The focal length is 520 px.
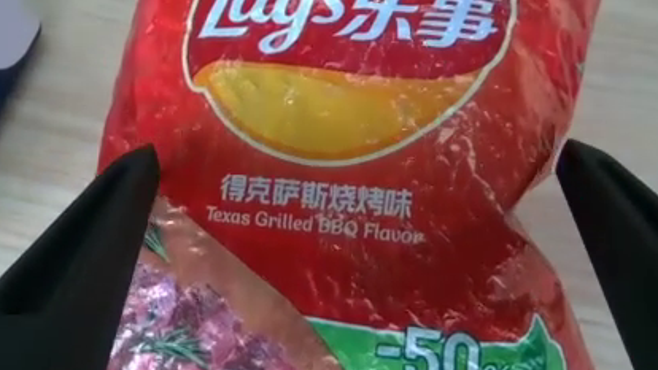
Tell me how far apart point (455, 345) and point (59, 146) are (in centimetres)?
16.5

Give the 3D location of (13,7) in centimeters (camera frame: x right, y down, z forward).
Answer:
(-12.0, -6.8, 19.6)

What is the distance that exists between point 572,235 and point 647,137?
5.2cm

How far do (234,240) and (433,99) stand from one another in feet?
0.185

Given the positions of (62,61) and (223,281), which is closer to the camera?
(223,281)

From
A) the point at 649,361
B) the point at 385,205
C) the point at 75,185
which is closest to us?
the point at 649,361

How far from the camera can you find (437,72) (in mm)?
120

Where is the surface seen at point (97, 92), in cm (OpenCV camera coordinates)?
(-9.2, -3.7, 20.8)

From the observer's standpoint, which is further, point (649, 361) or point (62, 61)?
point (62, 61)

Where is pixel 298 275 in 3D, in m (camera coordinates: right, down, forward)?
(-0.007, 0.020, 0.119)

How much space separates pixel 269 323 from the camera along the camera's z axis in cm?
11.9

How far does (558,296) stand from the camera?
119mm

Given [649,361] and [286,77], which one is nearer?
[649,361]

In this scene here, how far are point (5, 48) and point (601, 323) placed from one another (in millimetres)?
236

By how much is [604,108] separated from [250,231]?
15.5 cm

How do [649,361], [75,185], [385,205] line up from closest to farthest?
1. [649,361]
2. [385,205]
3. [75,185]

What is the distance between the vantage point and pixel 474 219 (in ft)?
0.378

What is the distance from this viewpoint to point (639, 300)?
92 mm

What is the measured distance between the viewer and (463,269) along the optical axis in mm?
113

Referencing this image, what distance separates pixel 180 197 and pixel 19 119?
0.116 m

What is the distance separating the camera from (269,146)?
0.125 m

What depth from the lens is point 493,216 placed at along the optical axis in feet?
0.380

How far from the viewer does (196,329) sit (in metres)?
0.124
